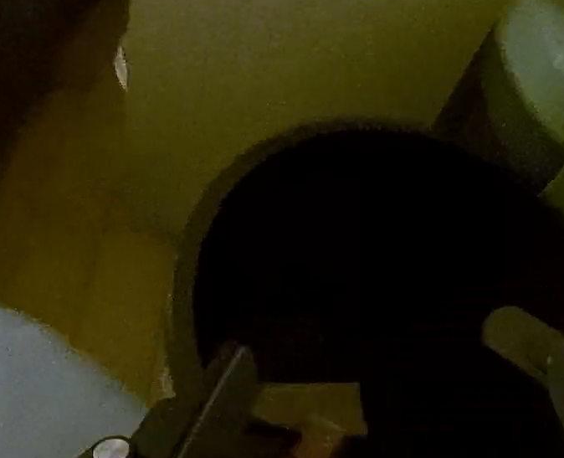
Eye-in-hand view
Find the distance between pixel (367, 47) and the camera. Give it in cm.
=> ~50.8 cm
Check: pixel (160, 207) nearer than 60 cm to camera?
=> no
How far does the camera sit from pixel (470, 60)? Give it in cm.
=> ~49.3 cm
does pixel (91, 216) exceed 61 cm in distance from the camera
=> yes
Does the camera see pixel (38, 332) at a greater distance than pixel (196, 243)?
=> no
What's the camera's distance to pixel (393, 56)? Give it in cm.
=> ~51.4 cm
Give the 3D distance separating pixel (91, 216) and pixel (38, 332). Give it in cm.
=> ~70.1 cm
